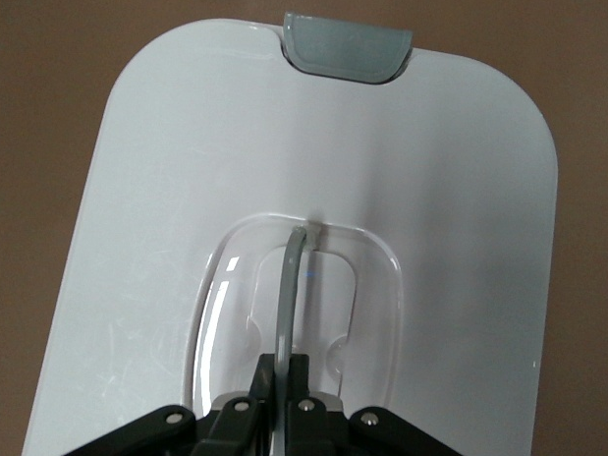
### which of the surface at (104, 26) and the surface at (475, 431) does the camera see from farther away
surface at (104, 26)

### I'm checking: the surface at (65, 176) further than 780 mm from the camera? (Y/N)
N

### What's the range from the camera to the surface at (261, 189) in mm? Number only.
265

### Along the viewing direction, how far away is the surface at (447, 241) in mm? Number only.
256

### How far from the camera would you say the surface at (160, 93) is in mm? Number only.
274

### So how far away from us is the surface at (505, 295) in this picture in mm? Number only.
252

